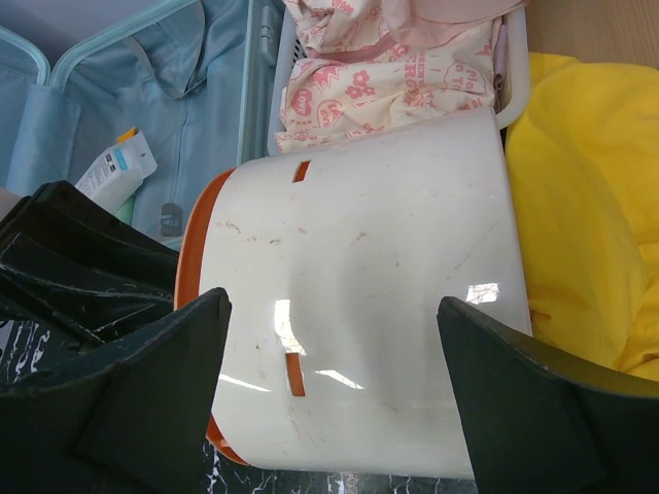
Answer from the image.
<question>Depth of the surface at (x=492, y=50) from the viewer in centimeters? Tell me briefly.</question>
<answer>36.9 cm or so.</answer>
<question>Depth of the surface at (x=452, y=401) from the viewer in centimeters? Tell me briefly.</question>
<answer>17.2 cm or so.</answer>
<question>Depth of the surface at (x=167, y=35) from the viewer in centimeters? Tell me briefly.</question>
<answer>66.1 cm or so.</answer>
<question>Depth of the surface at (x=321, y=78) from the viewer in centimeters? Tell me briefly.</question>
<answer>41.0 cm or so.</answer>
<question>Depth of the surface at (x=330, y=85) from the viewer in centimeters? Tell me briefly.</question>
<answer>40.9 cm or so.</answer>
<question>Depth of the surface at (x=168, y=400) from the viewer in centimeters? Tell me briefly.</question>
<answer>9.8 cm or so.</answer>
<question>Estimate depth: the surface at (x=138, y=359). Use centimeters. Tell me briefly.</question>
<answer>Estimated at 8.6 cm.</answer>
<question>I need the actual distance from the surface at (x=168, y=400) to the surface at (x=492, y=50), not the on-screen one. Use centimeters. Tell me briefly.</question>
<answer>Just about 39.7 cm.</answer>
